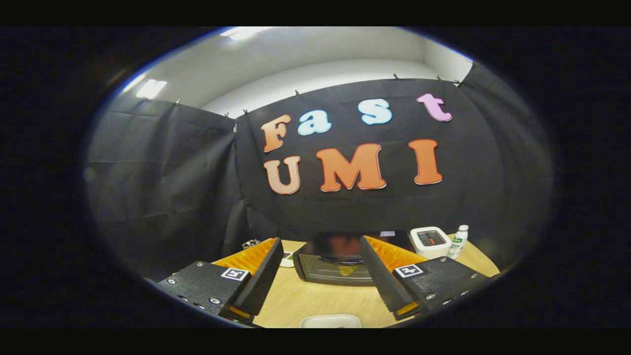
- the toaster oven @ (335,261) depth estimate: 0.401 meters
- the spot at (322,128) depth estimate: 0.918 meters
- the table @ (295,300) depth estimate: 0.390 meters
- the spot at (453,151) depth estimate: 0.633 meters
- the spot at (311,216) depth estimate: 0.998 meters
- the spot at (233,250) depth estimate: 1.003 meters
